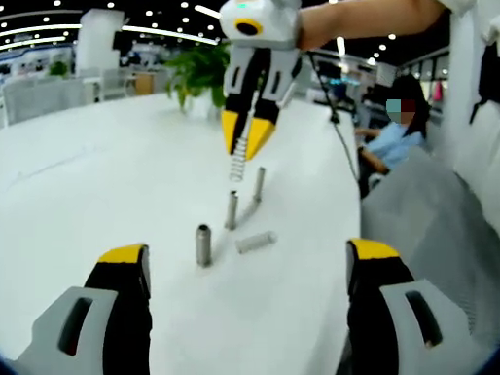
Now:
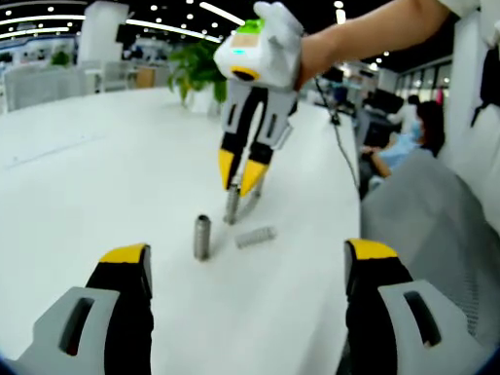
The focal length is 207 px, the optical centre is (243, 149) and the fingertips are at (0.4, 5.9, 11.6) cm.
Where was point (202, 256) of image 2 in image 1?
[205, 263]
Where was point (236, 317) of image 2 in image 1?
[239, 321]
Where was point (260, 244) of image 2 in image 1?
[261, 249]
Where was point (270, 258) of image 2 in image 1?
[271, 263]
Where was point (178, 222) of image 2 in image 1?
[179, 231]
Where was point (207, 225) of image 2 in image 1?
[208, 234]
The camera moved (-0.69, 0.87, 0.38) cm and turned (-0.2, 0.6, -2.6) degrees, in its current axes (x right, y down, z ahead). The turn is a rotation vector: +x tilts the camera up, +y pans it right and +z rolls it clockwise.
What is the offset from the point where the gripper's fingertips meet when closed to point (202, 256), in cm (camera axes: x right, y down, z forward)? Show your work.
Same point in image 1: (205, 263)
Lens distortion: too large to triangulate
Depth ≈ 20.0 cm
Right of the camera ≈ -4.5 cm
Down from the camera ≈ 11.7 cm
From the fingertips = (right, down, depth) - fingertips = (-4.5, 11.7, 20.0) - (0.4, 5.9, 11.6) = (-4.9, 5.8, 8.4) cm
Between the fingers? no
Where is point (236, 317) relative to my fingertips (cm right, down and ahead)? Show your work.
Same point in image 1: (239, 321)
Lens distortion: too large to triangulate
Depth ≈ 14.1 cm
Right of the camera ≈ -0.6 cm
Down from the camera ≈ 15.1 cm
From the fingertips = (right, down, depth) - fingertips = (-0.6, 15.1, 14.1) - (0.4, 5.9, 11.6) = (-1.0, 9.2, 2.5) cm
Between the fingers? no
